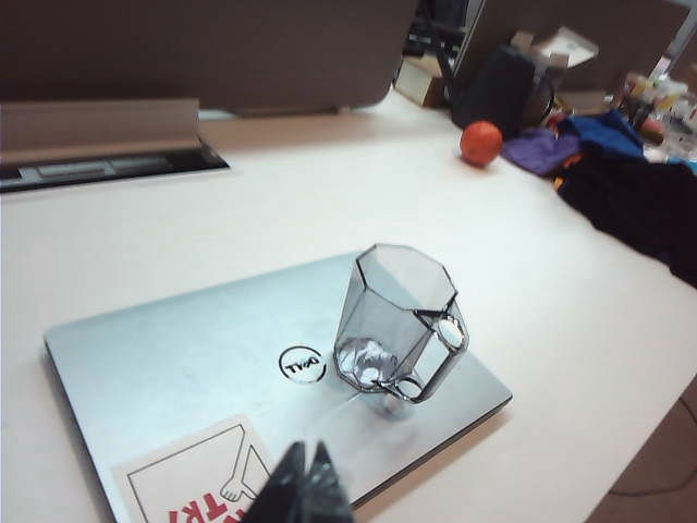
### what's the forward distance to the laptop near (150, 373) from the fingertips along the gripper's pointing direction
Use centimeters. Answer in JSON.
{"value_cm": 21.4}

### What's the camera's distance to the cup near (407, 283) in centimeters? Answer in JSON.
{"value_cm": 40.1}

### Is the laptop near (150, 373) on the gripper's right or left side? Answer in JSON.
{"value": "left"}

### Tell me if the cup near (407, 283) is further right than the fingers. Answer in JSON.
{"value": true}

